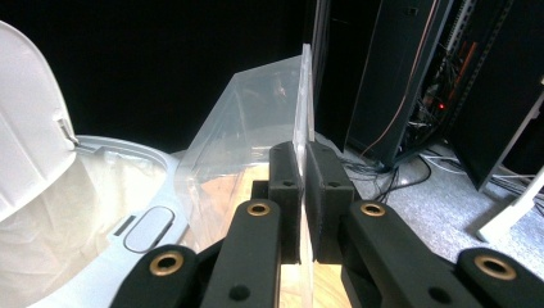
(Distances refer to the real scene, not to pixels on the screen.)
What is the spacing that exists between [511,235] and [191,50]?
5.609 feet

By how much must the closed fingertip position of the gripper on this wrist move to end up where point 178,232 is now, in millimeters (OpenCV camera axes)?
(-76, 49, 91)

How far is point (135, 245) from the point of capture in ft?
0.61

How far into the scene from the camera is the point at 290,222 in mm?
82

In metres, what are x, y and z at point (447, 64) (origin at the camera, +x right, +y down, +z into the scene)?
(1.063, -0.539, 1.664)

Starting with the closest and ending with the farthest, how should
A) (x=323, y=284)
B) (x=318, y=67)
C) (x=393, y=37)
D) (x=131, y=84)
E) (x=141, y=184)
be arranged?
(x=141, y=184) < (x=323, y=284) < (x=131, y=84) < (x=393, y=37) < (x=318, y=67)

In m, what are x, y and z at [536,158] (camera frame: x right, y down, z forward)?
(1.515, 0.024, 1.575)

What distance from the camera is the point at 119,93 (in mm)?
1103

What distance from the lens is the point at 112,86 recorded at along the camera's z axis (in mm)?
1073

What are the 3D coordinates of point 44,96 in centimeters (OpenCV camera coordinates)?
(-21.0, -5.3, 25.7)

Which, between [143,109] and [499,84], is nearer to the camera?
[143,109]

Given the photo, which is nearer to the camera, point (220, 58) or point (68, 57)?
point (68, 57)

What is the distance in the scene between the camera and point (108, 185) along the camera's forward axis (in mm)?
318

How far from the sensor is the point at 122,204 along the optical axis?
1.105 ft

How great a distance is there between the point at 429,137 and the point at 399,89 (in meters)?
0.61

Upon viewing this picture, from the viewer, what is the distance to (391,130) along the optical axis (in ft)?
4.93

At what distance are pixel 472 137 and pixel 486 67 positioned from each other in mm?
389

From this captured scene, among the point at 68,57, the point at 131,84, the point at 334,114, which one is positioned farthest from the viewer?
the point at 334,114

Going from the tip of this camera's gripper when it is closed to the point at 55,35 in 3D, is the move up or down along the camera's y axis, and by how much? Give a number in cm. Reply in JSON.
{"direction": "up", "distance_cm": 39.6}

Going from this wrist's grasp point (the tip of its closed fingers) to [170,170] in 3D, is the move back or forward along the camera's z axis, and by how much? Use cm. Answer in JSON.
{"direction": "forward", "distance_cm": 14.0}

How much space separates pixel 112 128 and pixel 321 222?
4.184 ft

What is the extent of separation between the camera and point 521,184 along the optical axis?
1600 mm

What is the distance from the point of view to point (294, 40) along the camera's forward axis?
1.44 metres

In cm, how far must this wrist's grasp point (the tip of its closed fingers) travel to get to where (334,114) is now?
151.3

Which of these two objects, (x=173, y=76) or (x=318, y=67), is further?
(x=318, y=67)

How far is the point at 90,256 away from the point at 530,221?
1.89 meters

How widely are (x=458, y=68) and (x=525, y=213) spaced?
2.867 ft
